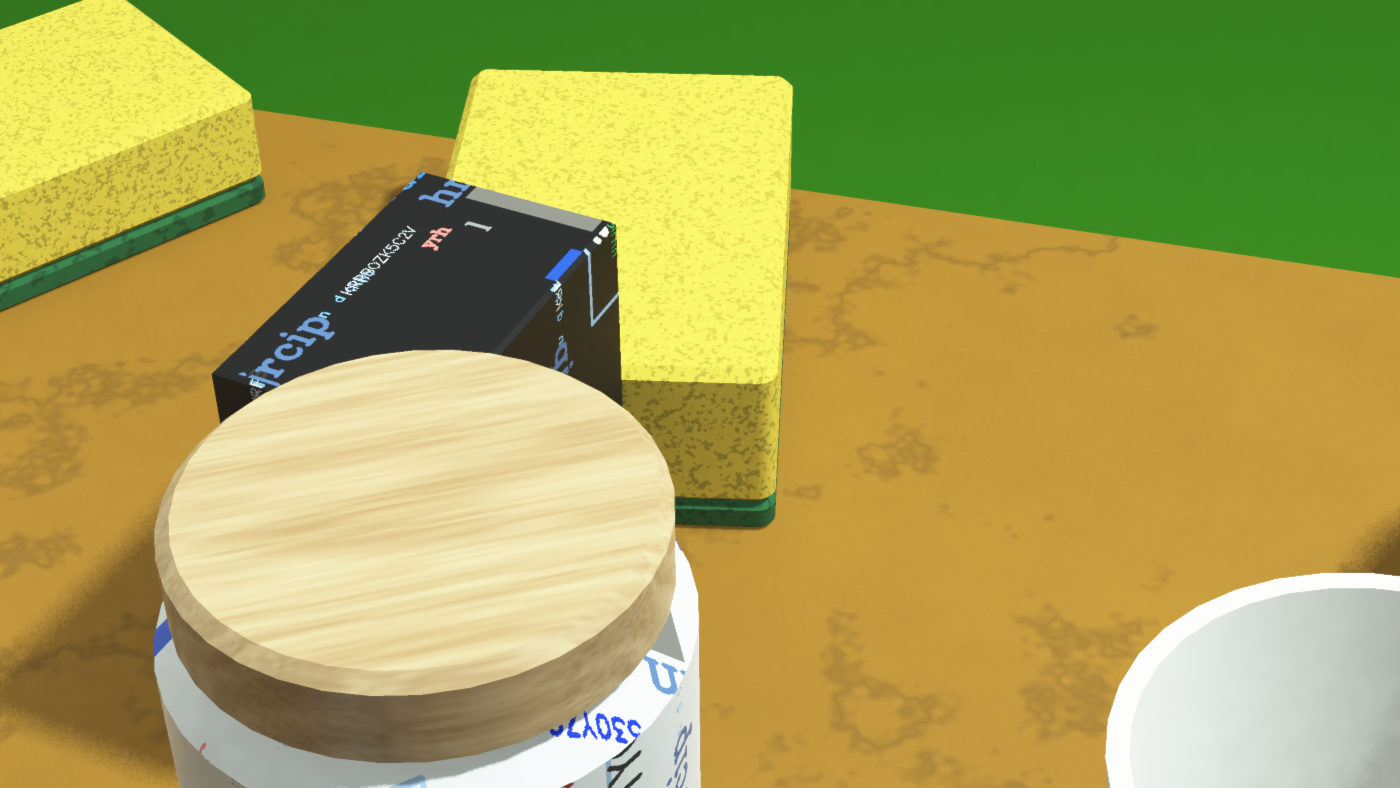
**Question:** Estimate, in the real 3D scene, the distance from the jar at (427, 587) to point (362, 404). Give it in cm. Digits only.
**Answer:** 3.6

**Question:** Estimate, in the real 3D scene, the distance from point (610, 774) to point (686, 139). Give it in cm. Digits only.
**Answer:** 22.9

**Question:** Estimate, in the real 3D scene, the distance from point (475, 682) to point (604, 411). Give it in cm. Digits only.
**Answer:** 4.8

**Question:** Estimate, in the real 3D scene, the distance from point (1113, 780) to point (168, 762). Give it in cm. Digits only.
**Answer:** 17.9

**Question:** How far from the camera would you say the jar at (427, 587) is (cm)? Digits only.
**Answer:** 27.3

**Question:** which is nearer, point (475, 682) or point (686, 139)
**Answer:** point (475, 682)

